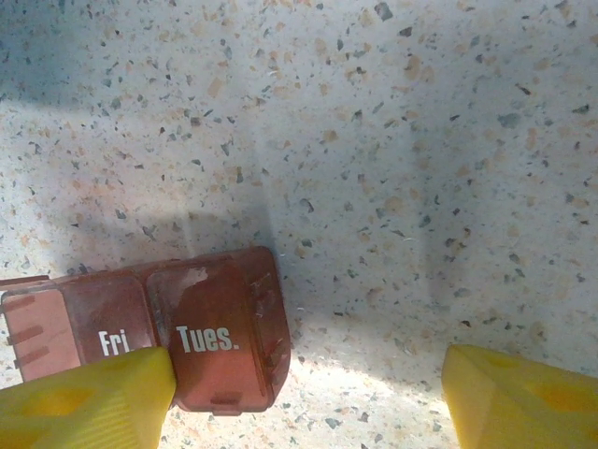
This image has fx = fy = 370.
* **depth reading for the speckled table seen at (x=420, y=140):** 3.6 inches
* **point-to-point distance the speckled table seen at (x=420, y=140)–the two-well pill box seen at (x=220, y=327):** 2.7 inches
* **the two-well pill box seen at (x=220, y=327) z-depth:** 3.5 inches
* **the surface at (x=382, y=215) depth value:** 3.8 inches
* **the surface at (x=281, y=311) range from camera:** 4.1 inches
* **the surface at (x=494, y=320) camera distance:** 3.6 inches
